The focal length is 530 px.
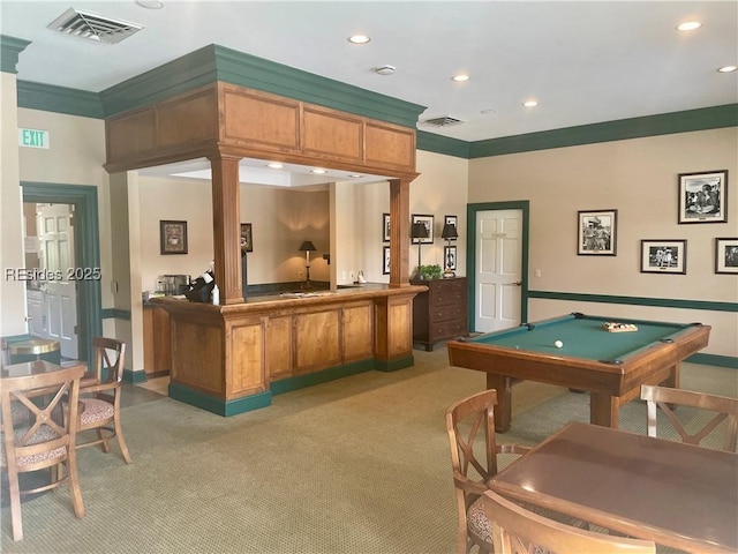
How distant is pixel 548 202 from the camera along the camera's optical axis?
26.5ft

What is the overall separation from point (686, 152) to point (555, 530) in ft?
22.7

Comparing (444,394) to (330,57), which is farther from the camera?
(444,394)

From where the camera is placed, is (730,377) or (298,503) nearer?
(298,503)

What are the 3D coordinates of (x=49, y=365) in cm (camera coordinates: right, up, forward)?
(-216, -60, 356)

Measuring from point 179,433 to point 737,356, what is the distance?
21.5ft

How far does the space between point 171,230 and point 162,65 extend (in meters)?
2.65

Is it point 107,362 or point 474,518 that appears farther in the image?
point 107,362

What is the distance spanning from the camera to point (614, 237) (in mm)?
7414

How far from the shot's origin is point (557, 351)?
13.0 ft

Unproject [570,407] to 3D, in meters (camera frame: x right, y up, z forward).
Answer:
(1.96, -1.28, 5.14)

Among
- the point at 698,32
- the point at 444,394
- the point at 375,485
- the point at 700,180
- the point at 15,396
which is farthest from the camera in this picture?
the point at 700,180

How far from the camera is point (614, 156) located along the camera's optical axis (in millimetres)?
7371

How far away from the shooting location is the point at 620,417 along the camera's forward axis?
4820 mm

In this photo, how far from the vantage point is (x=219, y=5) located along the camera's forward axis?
365cm

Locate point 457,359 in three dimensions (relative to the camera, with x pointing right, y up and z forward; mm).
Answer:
(692, -646, 4133)

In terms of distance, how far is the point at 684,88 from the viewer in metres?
5.78

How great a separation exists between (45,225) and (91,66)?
9.84 ft

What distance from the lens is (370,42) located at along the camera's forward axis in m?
4.34

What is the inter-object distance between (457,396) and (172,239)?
14.0ft

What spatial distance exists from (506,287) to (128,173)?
5843mm

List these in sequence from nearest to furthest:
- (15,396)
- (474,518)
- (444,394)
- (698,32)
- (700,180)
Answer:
(474,518) < (15,396) < (698,32) < (444,394) < (700,180)

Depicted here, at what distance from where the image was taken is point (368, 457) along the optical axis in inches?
155
